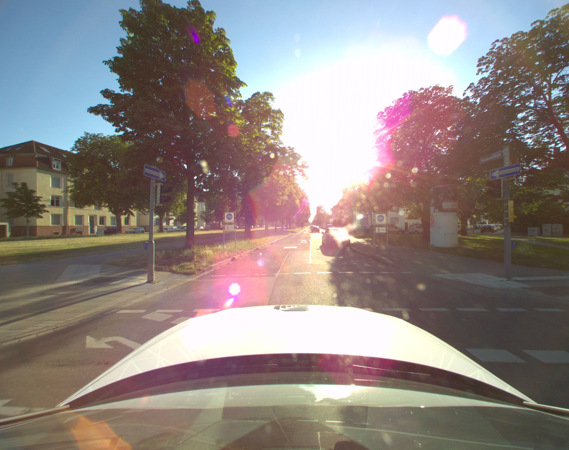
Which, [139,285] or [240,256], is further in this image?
[240,256]

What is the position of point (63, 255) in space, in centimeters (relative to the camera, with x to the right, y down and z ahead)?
(-1249, 174, 1183)

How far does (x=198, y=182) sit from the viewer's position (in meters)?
13.7

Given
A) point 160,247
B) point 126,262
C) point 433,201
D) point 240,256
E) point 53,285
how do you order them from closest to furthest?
point 53,285, point 126,262, point 240,256, point 433,201, point 160,247

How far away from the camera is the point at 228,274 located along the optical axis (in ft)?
24.5

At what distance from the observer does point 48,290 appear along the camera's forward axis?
5512 millimetres

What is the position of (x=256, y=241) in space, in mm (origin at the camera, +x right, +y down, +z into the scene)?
(-3226, 1740, 21363)

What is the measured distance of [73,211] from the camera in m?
40.5

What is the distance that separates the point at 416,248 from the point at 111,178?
40.4m

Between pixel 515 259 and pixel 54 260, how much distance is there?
66.0 feet

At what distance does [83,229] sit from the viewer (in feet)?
139

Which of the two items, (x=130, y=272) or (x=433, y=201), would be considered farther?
(x=433, y=201)

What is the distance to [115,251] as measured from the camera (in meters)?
13.7

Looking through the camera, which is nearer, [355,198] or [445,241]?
[445,241]

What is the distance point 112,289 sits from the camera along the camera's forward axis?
5.57 metres

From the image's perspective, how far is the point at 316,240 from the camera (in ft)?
80.5

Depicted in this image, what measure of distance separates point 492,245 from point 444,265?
35.9ft

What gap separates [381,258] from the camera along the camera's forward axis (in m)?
10.1

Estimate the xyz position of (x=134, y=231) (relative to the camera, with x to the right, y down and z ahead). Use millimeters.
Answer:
(-36025, 1699, 49617)

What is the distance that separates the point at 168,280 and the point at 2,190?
5351cm

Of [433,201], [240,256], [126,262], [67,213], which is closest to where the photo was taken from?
[126,262]

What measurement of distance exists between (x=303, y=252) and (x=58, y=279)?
10.3 metres

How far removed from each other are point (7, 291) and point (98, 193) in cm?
3252
